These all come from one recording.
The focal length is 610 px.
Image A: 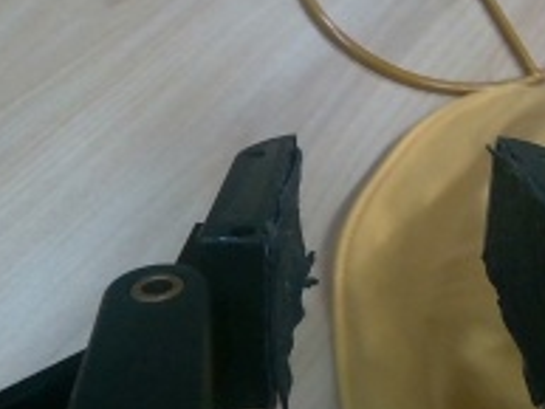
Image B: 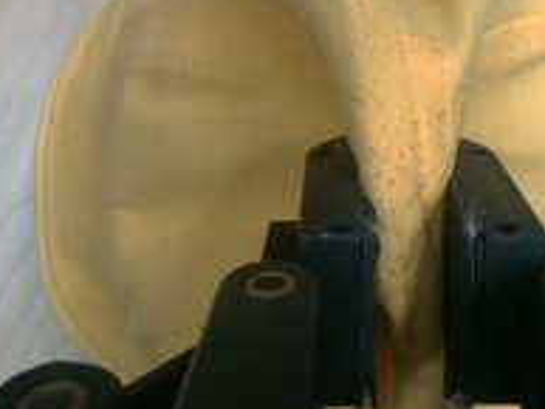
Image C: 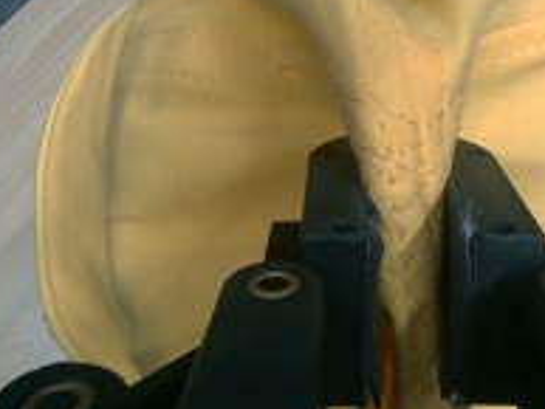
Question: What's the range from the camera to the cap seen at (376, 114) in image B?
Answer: 88mm

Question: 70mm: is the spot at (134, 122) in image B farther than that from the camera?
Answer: Yes

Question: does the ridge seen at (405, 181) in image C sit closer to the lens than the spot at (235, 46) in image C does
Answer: Yes

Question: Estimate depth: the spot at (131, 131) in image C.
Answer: 159mm

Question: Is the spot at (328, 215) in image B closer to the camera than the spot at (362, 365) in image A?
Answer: Yes

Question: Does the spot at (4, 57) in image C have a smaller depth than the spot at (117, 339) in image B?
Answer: No

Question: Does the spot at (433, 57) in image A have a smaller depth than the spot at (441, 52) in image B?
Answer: No

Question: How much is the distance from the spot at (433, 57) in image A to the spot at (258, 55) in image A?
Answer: 78mm

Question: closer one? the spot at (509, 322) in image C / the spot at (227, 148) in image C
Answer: The spot at (509, 322) in image C

